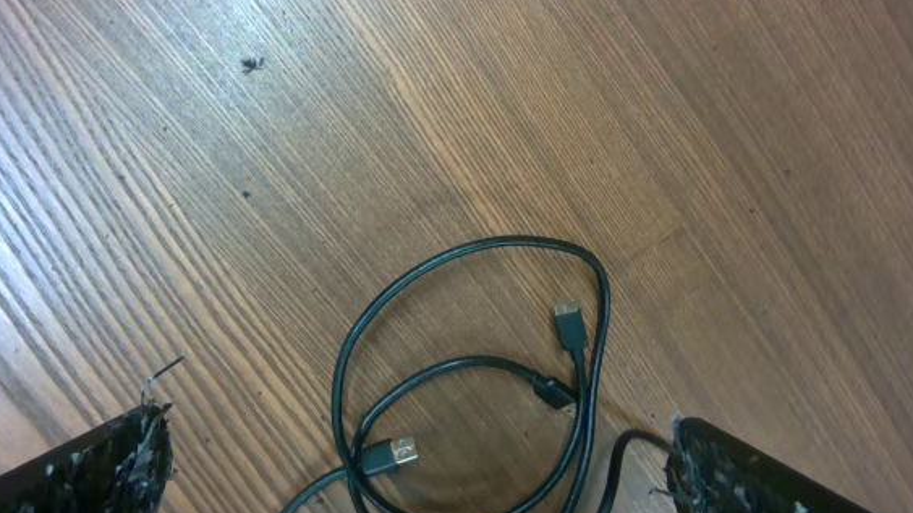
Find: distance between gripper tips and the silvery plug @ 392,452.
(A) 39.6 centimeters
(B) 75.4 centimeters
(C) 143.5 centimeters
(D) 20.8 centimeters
(D) 20.8 centimeters

